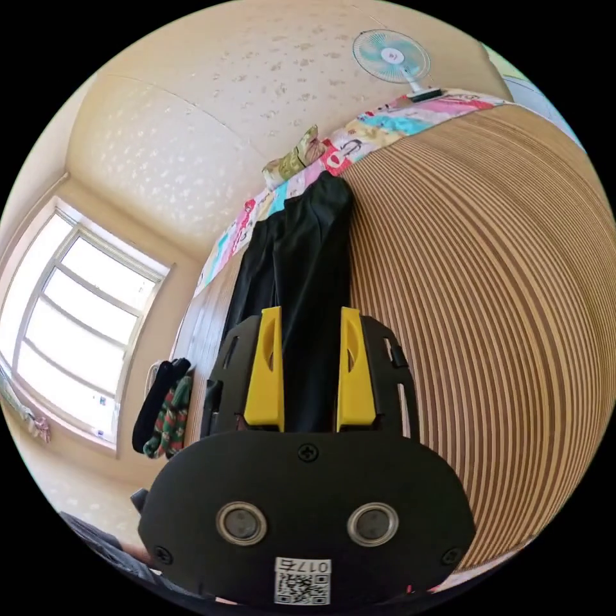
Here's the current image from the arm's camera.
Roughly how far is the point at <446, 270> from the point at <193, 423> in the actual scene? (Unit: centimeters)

Around 67.3 centimeters.

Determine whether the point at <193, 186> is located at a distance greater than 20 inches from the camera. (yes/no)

yes

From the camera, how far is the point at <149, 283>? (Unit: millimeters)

Close to 1514 millimeters.

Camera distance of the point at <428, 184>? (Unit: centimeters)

It's 23.6 centimeters away.

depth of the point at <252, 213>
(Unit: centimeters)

The point at <252, 213> sits about 101.5 centimeters away.

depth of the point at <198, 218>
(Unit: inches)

Around 54.1 inches.

